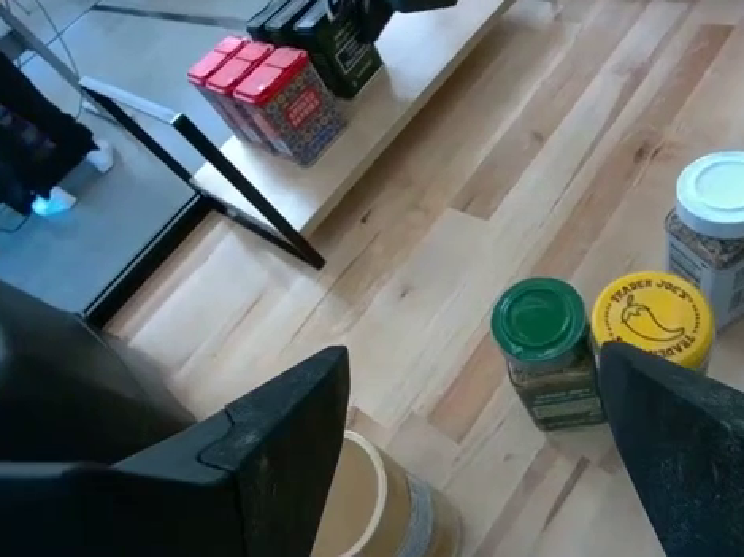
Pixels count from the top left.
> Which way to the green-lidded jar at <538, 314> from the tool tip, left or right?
right
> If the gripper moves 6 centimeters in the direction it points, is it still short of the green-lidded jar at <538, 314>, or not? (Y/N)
Y
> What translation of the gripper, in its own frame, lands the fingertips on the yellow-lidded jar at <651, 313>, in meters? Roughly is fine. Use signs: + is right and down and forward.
+0.09, +0.03, +0.10
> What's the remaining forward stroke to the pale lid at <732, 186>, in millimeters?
143
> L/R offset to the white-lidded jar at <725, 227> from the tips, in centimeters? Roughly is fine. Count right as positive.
+13
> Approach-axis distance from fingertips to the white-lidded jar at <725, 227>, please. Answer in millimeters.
131
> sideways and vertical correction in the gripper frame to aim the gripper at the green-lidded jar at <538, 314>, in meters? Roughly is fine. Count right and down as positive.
+0.04, +0.04
